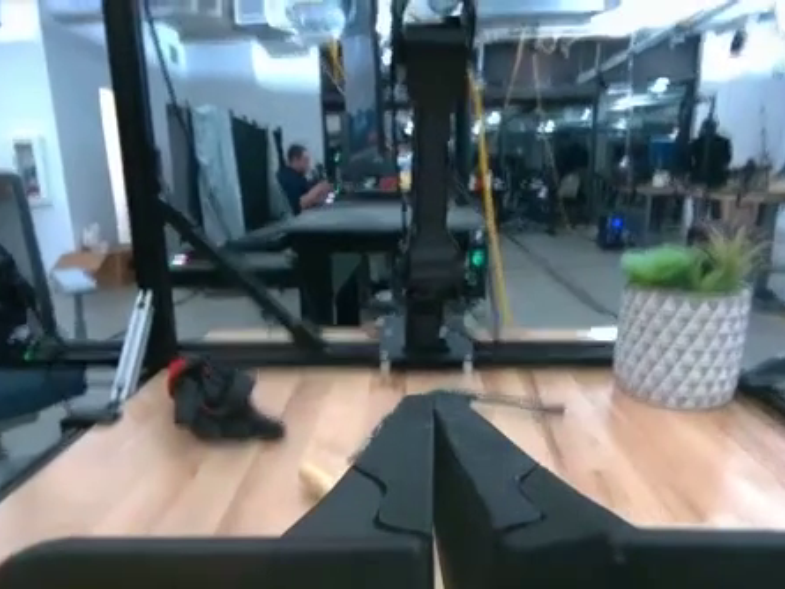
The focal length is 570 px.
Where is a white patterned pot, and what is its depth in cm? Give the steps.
Pixel: (683, 328)
Opposite edges: (681, 408), (683, 293)
Apparent span = √((683 - 681)² + (408 - 293)²) = 115 px
Physical span ≈ 12.6 cm
Distance = focal length × physical span / apparent span = 570 × 12.6 / 115 = 62.5 cm
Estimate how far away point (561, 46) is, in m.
5.744
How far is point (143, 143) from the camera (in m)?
0.710
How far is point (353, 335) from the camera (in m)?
0.896
